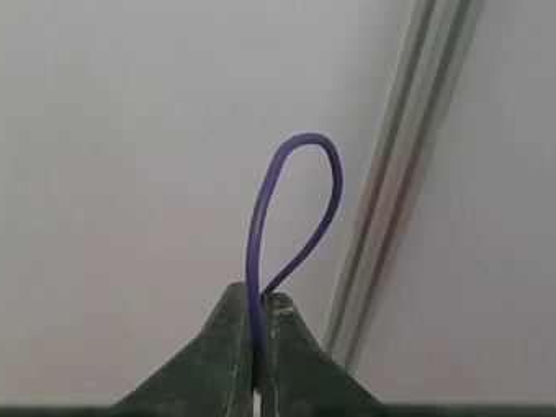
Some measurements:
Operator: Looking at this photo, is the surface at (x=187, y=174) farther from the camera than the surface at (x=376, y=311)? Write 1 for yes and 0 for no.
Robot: 0
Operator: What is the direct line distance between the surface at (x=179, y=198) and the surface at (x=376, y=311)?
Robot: 234 millimeters
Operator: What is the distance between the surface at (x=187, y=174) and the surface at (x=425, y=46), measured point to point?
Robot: 180 millimeters
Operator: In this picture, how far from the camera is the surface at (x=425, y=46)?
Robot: 429 millimeters
